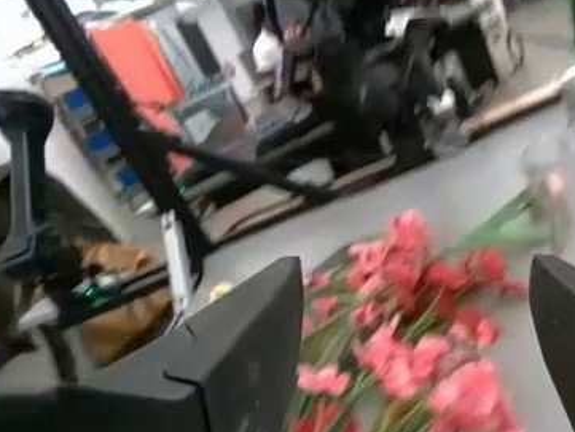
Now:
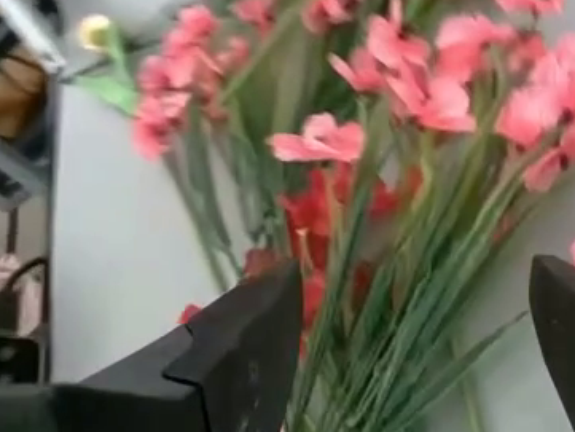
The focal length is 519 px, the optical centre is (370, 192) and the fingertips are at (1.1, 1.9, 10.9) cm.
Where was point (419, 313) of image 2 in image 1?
out of view
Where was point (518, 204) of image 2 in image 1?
out of view
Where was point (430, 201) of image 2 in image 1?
out of view
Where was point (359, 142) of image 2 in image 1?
[346, 385]
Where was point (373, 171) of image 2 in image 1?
[352, 411]
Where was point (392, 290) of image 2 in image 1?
out of view
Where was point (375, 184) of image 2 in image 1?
[349, 419]
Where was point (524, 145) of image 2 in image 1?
[440, 417]
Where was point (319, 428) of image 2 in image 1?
out of view
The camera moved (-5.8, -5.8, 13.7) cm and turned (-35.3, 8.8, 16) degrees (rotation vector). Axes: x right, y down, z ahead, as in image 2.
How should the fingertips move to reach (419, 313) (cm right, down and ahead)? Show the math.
Match in image 1: out of view, so can't triangulate
Depth by eye ~ 20.0 cm
Right of the camera = (x - centre x) * depth / focal length = (419 - 370) * 20.0 / 519 = 1.9 cm
Down from the camera = (y - centre y) * depth / focal length = (313 - 192) * 20.0 / 519 = 4.7 cm
Offset = (right, down, depth) - fingertips = (1.9, 4.7, 20.0) - (1.1, 1.9, 10.9) = (0.8, 2.8, 9.1) cm
Would closing now pinch that exact spot? no
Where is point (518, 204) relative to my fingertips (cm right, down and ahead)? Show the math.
Match in image 1: out of view, so can't triangulate
Depth by eye ~ 20.4 cm
Right of the camera = (x - centre x) * depth / focal length = (518 - 370) * 20.4 / 519 = 5.8 cm
Down from the camera = (y - centre y) * depth / focal length = (204 - 192) * 20.4 / 519 = 0.5 cm
Offset = (right, down, depth) - fingertips = (5.8, 0.5, 20.4) - (1.1, 1.9, 10.9) = (4.7, -1.4, 9.5) cm
Would closing now pinch that exact spot? no
